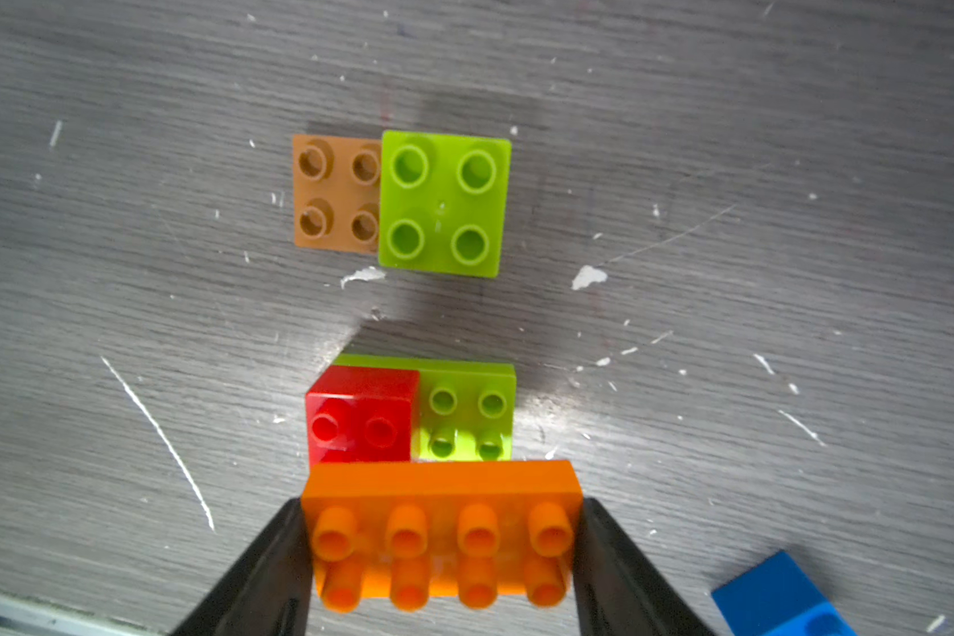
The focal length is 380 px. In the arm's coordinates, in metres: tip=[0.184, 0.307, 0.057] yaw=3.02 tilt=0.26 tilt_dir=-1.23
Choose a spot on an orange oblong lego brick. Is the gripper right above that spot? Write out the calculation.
Orange oblong lego brick: pixel (439, 536)
Where the gripper would land: (457, 516)
Gap right in the image ≈ -0.003 m
Gap up in the image ≈ 0.002 m
Image right, in the arm's axes = (cos(yaw), sin(yaw)) = (cos(3.02), sin(3.02)) = (-0.993, 0.121)
Image up, in the arm's axes = (-sin(yaw), cos(yaw)) = (-0.121, -0.993)
Move = gap right × image right + gap up × image up = -0.003 × (-0.993, 0.121) + 0.002 × (-0.121, -0.993) = (0.003, -0.002) m
New position = tip + move = (0.184, 0.307) + (0.003, -0.002) = (0.187, 0.305) m
Length of the move = √(0.003² + (-0.002)²) = 0.004 m
Lined up (within 0.02 m)? 0.004 < 0.02, so yes
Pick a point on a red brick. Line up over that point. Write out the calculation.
Red brick: pixel (359, 414)
Where the gripper would land: (457, 516)
Gap right in the image ≈ -0.030 m
Gap up in the image ≈ 0.015 m
Image right, in the arm's axes = (cos(yaw), sin(yaw)) = (cos(3.02), sin(3.02)) = (-0.993, 0.121)
Image up, in the arm's axes = (-sin(yaw), cos(yaw)) = (-0.121, -0.993)
Move = gap right × image right + gap up × image up = -0.030 × (-0.993, 0.121) + 0.015 × (-0.121, -0.993) = (0.028, -0.019) m
New position = tip + move = (0.184, 0.307) + (0.028, -0.019) = (0.212, 0.288) m
Length of the move = √(0.028² + (-0.019)²) = 0.034 m
Lined up before moving (within 0.02 m)? 0.034 ≥ 0.02, so no
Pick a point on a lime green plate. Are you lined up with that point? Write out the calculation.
Lime green plate: pixel (467, 411)
Where the gripper would land: (457, 516)
Gap right in the image ≈ 0.000 m
Gap up in the image ≈ 0.009 m
Image right, in the arm's axes = (cos(yaw), sin(yaw)) = (cos(3.02), sin(3.02)) = (-0.993, 0.121)
Image up, in the arm's axes = (-sin(yaw), cos(yaw)) = (-0.121, -0.993)
Move = gap right × image right + gap up × image up = 0.000 × (-0.993, 0.121) + 0.009 × (-0.121, -0.993) = (-0.001, -0.009) m
New position = tip + move = (0.184, 0.307) + (-0.001, -0.009) = (0.183, 0.298) m
Length of the move = √((-0.001)² + (-0.009)²) = 0.009 m
Lined up (within 0.02 m)? 0.009 < 0.02, so yes
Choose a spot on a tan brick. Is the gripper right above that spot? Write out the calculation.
Tan brick: pixel (336, 200)
Where the gripper would land: (457, 516)
Gap right in the image ≈ -0.040 m
Gap up in the image ≈ 0.071 m
Image right, in the arm's axes = (cos(yaw), sin(yaw)) = (cos(3.02), sin(3.02)) = (-0.993, 0.121)
Image up, in the arm's axes = (-sin(yaw), cos(yaw)) = (-0.121, -0.993)
Move = gap right × image right + gap up × image up = -0.040 × (-0.993, 0.121) + 0.071 × (-0.121, -0.993) = (0.031, -0.075) m
New position = tip + move = (0.184, 0.307) + (0.031, -0.075) = (0.215, 0.232) m
Length of the move = √(0.031² + (-0.075)²) = 0.081 m
Lined up (within 0.02 m)? 0.081 ≥ 0.02, so no
